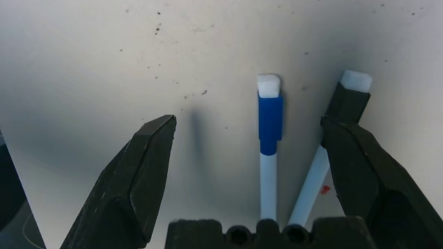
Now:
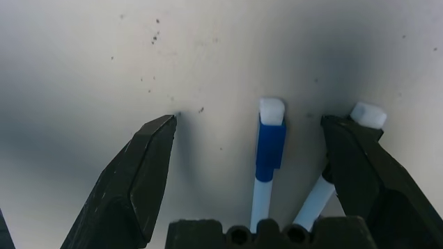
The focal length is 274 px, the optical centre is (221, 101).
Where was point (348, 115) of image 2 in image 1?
[338, 81]
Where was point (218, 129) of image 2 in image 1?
[221, 109]
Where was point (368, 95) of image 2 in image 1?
[355, 63]
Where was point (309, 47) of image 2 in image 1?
[296, 23]
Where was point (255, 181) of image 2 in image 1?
[261, 155]
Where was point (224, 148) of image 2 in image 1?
[228, 127]
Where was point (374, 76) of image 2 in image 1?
[358, 44]
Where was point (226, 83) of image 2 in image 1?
[225, 64]
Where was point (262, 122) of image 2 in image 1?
[261, 97]
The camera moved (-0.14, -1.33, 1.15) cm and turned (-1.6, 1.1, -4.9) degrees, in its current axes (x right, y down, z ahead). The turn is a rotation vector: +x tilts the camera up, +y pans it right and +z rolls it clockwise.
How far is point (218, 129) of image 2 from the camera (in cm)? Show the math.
Match in image 1: (221, 109)
Lens distortion: small
With the camera's turn undone = (221, 109) rotated by (1.6, -1.1, 4.9) degrees = (215, 101)
Parallax in y = 101 - 129 = -28 px
Pixels from centre = 101 - 101 = 0 px
Depth = (focal length * move down - pixels from centre * move ahead) / parallax = (274 * (-1.33) - 0 * 1.15) / (-28) = (-364.42 - 0) / (-28) = -364.42 / (-28) = 13.0 cm
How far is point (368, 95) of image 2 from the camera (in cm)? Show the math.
Match in image 1: (355, 63)
Lens distortion: small
With the camera's turn undone = (355, 63) rotated by (1.6, -1.1, 4.9) degrees = (352, 67)
Parallax in y = 67 - 95 = -28 px
Pixels from centre = 67 - 101 = -34 px
Depth = (focal length * move down - pixels from centre * move ahead) / parallax = (274 * (-1.33) - (-34) * 1.15) / (-28) = (-364.42 - (-39.1)) / (-28) = -325.32 / (-28) = 11.6 cm
